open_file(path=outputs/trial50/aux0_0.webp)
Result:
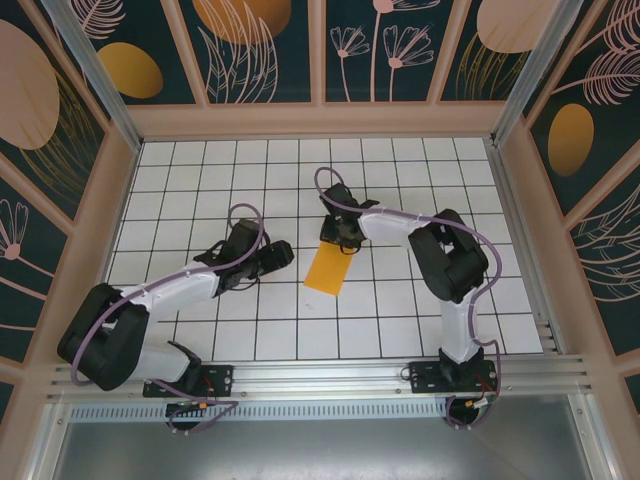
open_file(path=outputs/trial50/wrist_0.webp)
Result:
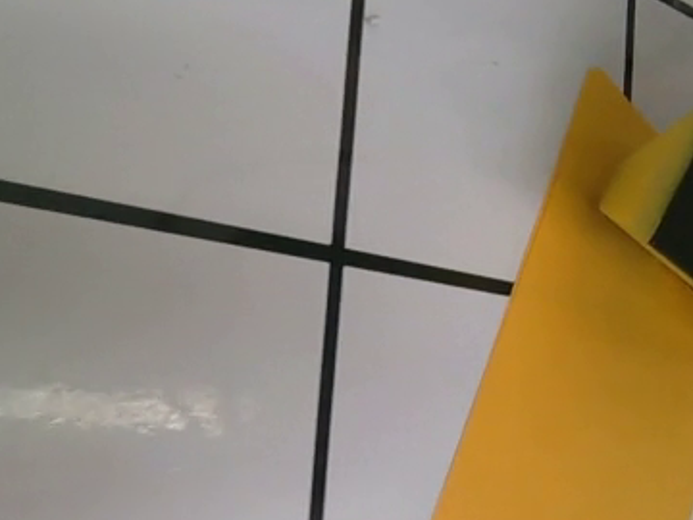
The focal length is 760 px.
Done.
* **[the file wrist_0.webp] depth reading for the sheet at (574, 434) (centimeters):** 21.4
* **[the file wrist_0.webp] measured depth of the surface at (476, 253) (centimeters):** 19.7
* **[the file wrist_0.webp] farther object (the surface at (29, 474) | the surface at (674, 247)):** surface at (674, 247)
